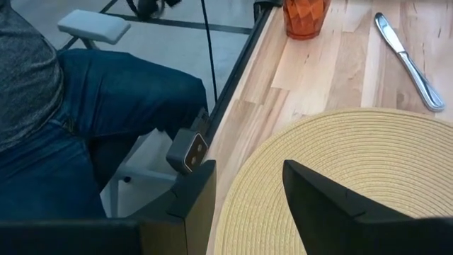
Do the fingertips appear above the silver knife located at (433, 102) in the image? No.
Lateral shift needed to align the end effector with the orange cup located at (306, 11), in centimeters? Estimate: 11.4 cm to the right.
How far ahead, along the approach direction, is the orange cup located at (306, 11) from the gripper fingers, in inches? Around 12.3 in to go.
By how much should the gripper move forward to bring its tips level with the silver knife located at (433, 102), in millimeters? That'd be 202 mm.
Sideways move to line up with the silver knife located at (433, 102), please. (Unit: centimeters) About 26.4 cm to the right.
